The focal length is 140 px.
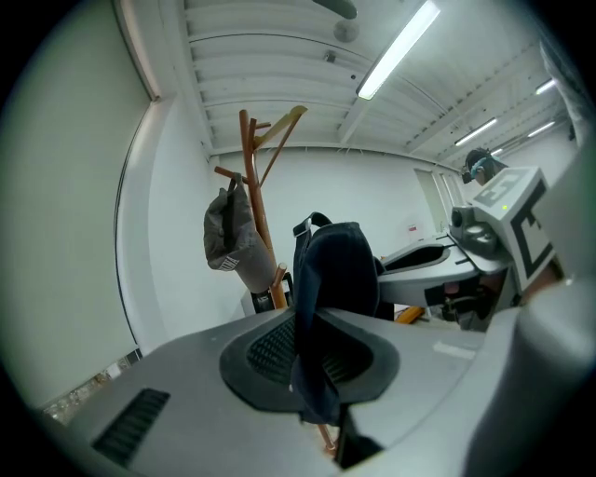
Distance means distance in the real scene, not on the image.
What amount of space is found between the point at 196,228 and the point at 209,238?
1006 millimetres

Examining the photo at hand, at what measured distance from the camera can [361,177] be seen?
210.8 cm

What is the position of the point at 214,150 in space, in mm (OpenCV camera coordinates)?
(-1131, -1151, 1516)

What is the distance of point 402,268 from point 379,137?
308.2 centimetres

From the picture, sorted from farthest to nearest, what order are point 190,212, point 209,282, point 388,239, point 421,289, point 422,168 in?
point 422,168 → point 388,239 → point 209,282 → point 190,212 → point 421,289

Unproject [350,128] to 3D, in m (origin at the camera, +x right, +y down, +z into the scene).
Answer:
(0.718, -1.566, 1.651)

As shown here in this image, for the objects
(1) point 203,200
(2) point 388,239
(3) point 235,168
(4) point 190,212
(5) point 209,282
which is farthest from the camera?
(2) point 388,239

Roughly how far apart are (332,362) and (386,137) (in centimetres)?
327.5

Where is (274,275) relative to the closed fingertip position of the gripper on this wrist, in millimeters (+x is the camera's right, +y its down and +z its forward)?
(-70, 37, 214)

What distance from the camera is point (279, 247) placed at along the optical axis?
5.390 ft

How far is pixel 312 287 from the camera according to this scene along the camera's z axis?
0.333 ft

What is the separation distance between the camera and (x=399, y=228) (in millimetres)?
2112

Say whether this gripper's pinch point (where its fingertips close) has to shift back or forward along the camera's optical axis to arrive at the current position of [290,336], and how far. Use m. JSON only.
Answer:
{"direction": "back", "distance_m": 0.020}

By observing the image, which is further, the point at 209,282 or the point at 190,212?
the point at 209,282

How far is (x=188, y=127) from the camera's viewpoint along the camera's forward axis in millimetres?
911

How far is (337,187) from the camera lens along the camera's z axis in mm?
1964

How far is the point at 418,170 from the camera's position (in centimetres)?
260.7

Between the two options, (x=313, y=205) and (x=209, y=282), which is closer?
(x=209, y=282)

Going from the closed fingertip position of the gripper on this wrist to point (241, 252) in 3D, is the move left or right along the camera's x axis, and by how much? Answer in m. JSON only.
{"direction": "left", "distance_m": 0.127}

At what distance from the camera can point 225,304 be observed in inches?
50.12

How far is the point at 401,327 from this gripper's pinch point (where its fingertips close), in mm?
70

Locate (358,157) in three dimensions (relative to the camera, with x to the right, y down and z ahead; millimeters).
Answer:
(1013, -1399, 2179)

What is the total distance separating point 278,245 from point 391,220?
1.865 metres

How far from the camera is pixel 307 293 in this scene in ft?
0.329

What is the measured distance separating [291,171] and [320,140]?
718 mm

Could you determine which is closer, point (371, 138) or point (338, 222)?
point (338, 222)

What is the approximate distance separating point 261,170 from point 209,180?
0.694 m
